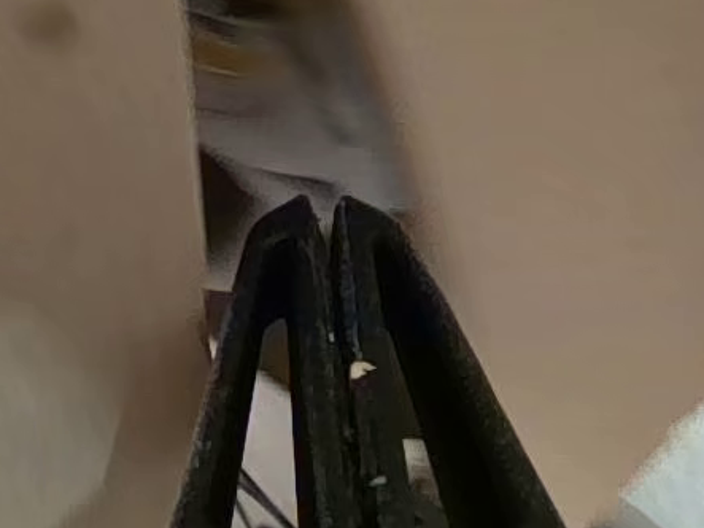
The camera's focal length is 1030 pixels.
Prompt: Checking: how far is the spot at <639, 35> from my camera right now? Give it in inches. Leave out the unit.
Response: 6

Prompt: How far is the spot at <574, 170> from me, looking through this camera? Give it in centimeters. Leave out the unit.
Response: 16

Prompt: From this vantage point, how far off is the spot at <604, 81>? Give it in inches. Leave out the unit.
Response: 6

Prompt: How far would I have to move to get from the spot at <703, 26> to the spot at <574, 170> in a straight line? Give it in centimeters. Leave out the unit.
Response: 3

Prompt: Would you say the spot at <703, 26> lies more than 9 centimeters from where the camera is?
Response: Yep.

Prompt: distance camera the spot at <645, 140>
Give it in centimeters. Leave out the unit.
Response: 17

